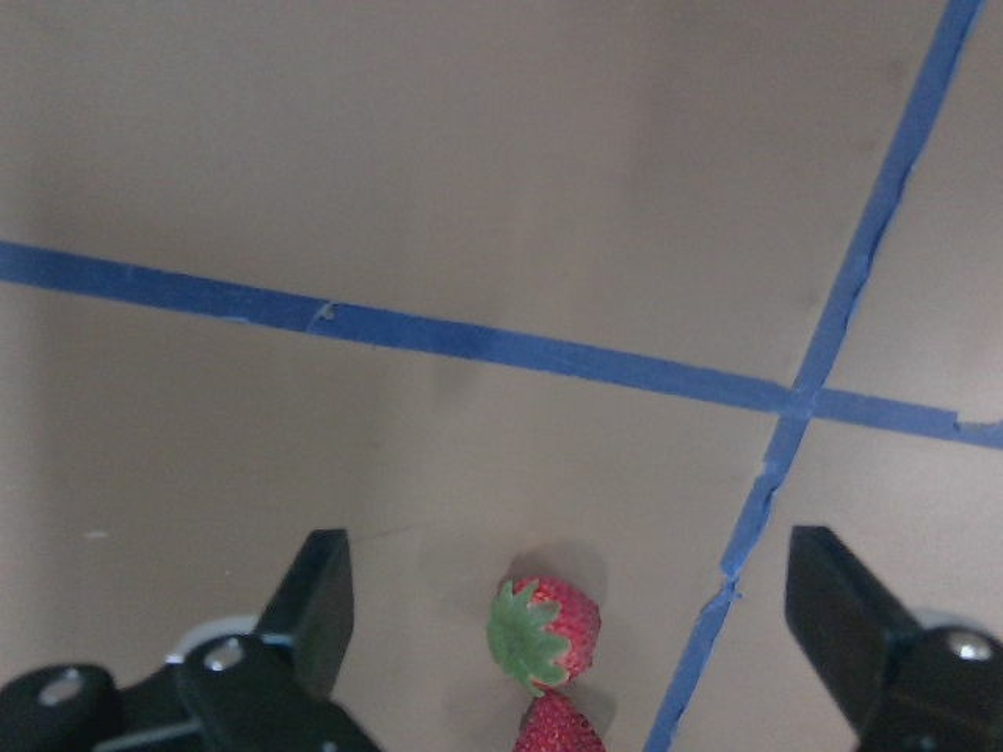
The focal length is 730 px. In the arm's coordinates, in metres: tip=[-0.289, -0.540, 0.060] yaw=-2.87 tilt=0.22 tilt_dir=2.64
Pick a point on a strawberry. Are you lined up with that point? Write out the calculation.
Strawberry: at (544, 622)
Spot straight below the gripper: (528, 445)
Gap right in the picture ≈ 0.000 m
Gap up in the picture ≈ -0.044 m
Picture right, in the arm's axes = (cos(yaw), sin(yaw)) = (cos(-2.87), sin(-2.87)) = (-0.963, -0.268)
Picture up, in the arm's axes = (-sin(yaw), cos(yaw)) = (0.268, -0.963)
Move = gap right × picture right + gap up × picture up = 0.000 × (-0.963, -0.268) + (-0.044) × (0.268, -0.963) = (-0.012, 0.042) m
Goal = tip + move = (-0.289, -0.540) + (-0.012, 0.042) = (-0.301, -0.498) m
Length of the move = √((-0.012)² + 0.042²) = 0.044 m
Lined up (within 0.02 m)? 0.044 ≥ 0.02, so no
